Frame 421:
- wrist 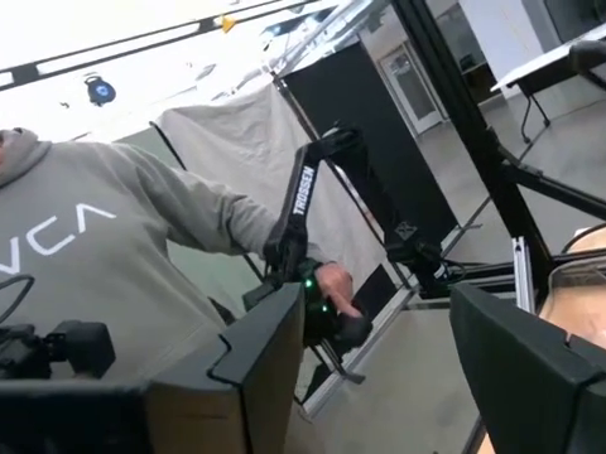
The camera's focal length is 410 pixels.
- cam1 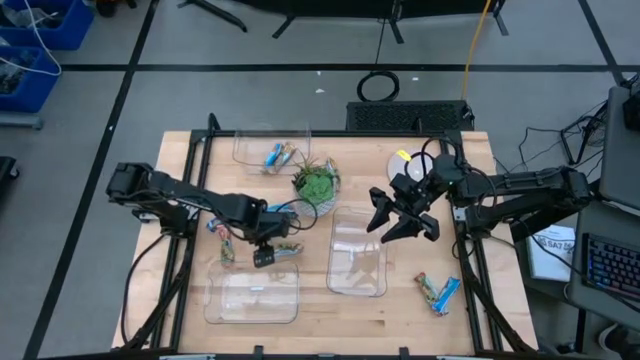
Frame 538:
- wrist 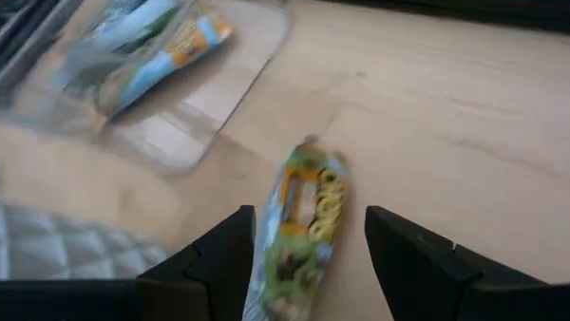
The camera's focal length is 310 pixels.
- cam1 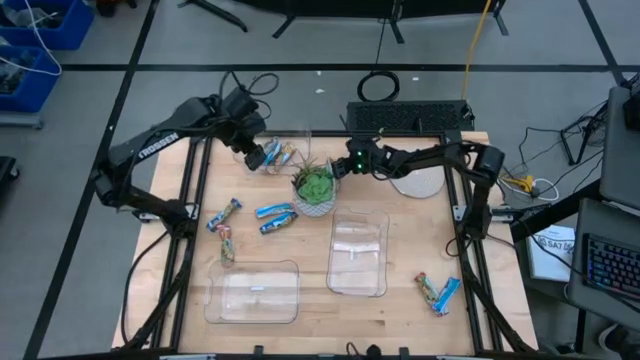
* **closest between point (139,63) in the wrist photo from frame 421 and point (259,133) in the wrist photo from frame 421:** Point (259,133) in the wrist photo from frame 421.
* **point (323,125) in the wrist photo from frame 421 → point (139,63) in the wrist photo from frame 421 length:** 1.37 metres.
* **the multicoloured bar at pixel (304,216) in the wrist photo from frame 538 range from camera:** 0.14 metres.
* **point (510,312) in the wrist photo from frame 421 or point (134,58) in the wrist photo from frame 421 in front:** Point (510,312) in the wrist photo from frame 421.
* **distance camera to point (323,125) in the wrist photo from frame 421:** 2.73 metres.
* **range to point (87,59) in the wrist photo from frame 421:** 2.54 metres.
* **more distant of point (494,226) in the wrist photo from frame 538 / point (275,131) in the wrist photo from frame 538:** Point (275,131) in the wrist photo from frame 538.
